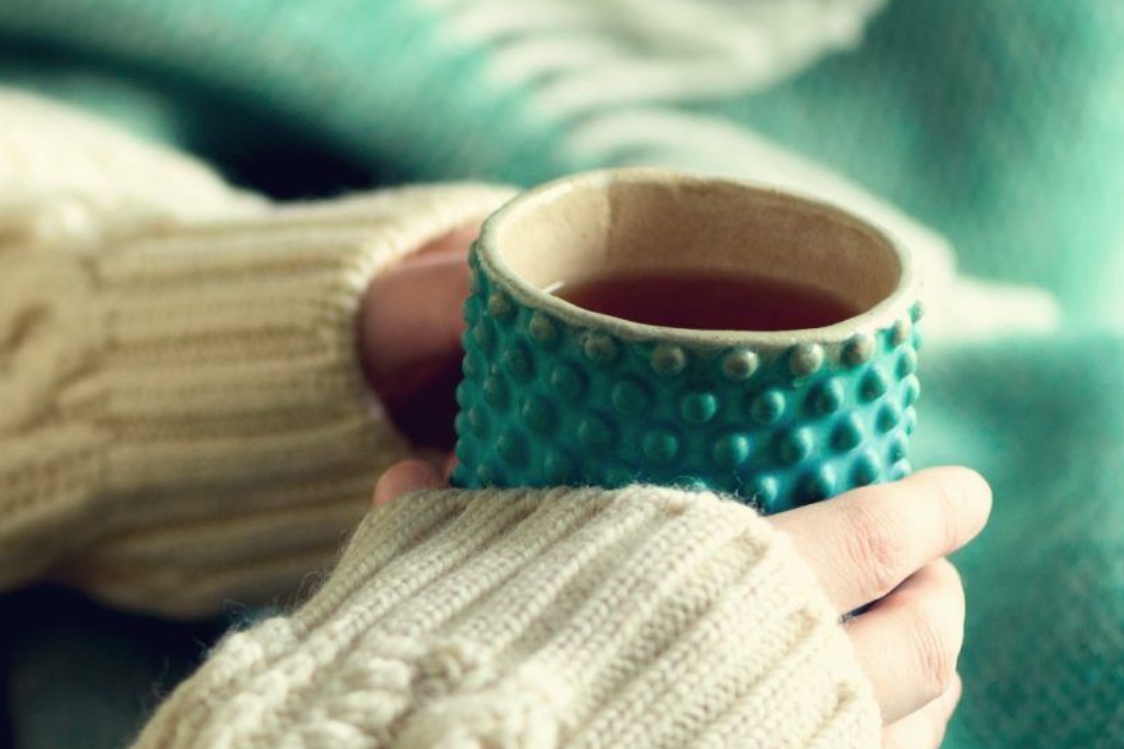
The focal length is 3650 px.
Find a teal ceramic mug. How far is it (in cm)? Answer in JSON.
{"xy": [684, 339], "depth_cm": 63.1}
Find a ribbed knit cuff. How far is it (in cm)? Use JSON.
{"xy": [245, 395], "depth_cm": 75.5}
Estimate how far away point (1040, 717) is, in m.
0.728
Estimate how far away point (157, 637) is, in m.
0.799
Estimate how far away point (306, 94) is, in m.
0.934
